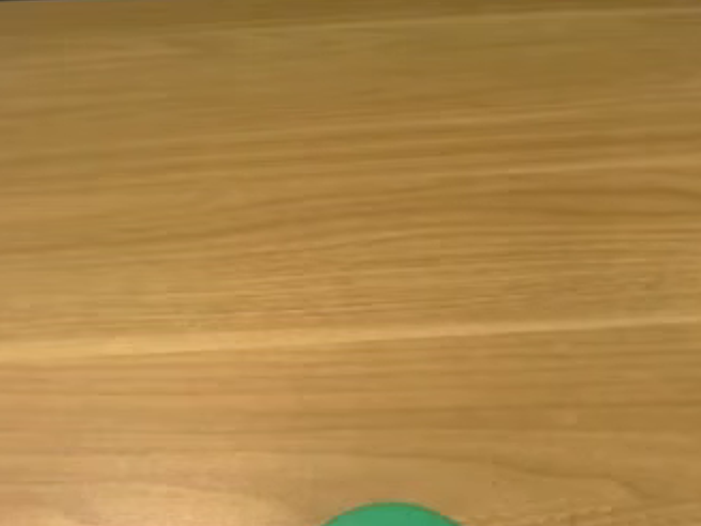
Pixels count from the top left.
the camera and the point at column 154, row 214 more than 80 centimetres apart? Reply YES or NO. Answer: NO
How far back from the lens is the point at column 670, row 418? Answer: 27.7 centimetres or so.
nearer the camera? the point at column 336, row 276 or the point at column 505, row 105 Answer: The nearer one is the point at column 336, row 276.
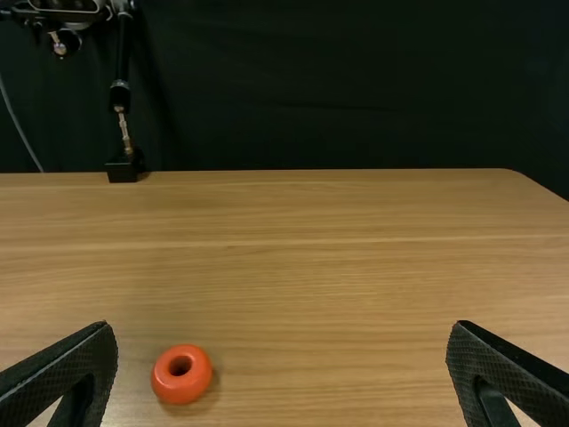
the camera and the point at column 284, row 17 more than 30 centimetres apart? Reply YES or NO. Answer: YES
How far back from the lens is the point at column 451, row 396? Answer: 25.0 centimetres or so.
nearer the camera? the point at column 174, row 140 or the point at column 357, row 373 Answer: The nearer one is the point at column 357, row 373.
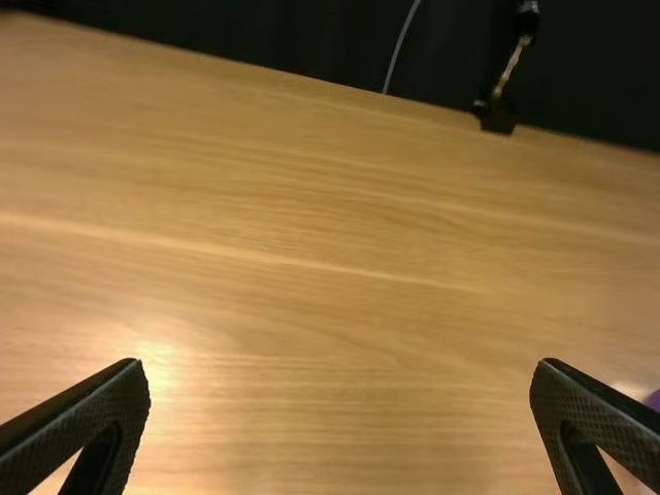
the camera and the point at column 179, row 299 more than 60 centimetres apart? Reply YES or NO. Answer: NO
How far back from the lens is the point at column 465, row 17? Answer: 55.2 centimetres or so.
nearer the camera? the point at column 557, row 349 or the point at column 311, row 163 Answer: The nearer one is the point at column 557, row 349.
